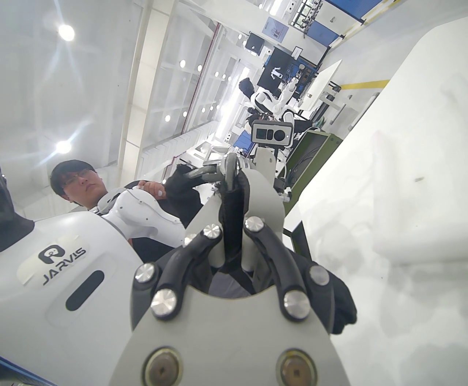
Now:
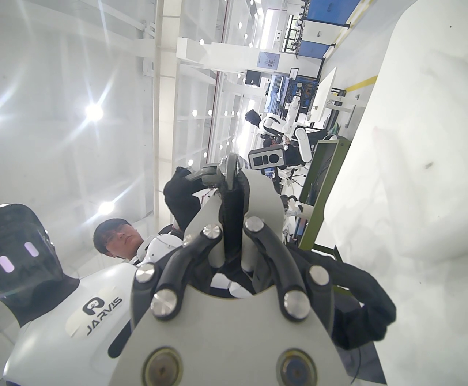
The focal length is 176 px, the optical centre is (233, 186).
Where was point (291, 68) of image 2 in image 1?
[296, 46]
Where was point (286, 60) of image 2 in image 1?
[292, 36]
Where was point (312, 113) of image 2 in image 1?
[305, 100]
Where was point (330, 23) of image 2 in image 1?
[346, 12]
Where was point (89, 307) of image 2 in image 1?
[46, 254]
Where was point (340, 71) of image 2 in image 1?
[343, 65]
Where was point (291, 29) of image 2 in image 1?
[306, 4]
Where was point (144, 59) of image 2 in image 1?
out of view
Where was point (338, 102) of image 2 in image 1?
[331, 96]
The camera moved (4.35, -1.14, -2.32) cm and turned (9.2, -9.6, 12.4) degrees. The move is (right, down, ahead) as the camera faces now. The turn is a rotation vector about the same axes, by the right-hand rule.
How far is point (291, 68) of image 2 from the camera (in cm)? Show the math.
Match in image 1: (296, 46)
Lens distortion: too large to triangulate
Estimated depth ≈ 443.8 cm
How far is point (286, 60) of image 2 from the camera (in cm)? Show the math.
Match in image 1: (292, 36)
Lens distortion: too large to triangulate
Estimated depth ≈ 441.7 cm
